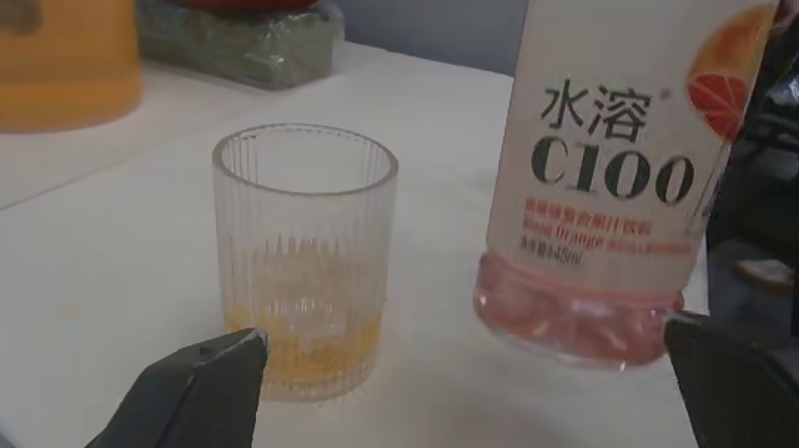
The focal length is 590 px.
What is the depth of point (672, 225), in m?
0.15
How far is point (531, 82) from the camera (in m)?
0.15
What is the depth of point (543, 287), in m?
0.17
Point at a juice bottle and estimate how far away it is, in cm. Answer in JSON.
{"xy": [644, 39], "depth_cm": 13.6}
